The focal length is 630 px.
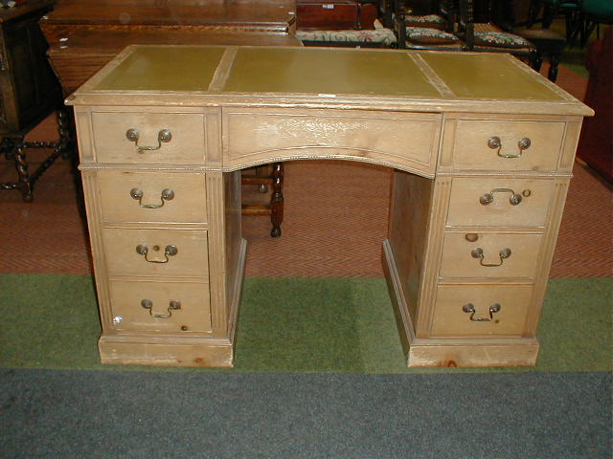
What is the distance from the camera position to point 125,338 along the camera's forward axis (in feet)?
7.22

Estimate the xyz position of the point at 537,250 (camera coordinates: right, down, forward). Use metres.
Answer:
(0.76, 0.07, 2.09)

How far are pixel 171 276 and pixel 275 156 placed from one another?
0.56 m

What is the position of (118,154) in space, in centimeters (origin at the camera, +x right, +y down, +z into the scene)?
(-57, -23, 191)

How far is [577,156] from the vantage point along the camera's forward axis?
4395mm

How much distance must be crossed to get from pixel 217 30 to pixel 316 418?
2.10m

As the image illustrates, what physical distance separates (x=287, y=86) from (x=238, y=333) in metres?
0.99

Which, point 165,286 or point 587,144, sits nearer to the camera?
point 165,286

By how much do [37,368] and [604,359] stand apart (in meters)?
2.04

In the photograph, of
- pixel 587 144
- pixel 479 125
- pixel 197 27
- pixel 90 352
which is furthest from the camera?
pixel 587 144

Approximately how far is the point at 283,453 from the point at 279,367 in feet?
1.32

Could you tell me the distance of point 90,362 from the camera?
2246mm

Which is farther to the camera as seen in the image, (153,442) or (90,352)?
(90,352)

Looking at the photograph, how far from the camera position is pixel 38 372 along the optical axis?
7.17 ft

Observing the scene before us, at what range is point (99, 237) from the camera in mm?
2039

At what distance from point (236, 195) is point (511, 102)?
3.77ft

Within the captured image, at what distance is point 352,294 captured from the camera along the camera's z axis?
2.73 meters

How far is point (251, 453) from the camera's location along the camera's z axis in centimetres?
188

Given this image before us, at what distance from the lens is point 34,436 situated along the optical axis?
191 cm

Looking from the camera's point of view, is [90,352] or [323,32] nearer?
[90,352]

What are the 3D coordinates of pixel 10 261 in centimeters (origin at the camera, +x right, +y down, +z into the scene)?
(-136, 15, 291)

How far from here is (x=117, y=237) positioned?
2.04 m

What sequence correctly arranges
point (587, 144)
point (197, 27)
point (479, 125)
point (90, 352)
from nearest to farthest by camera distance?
1. point (479, 125)
2. point (90, 352)
3. point (197, 27)
4. point (587, 144)
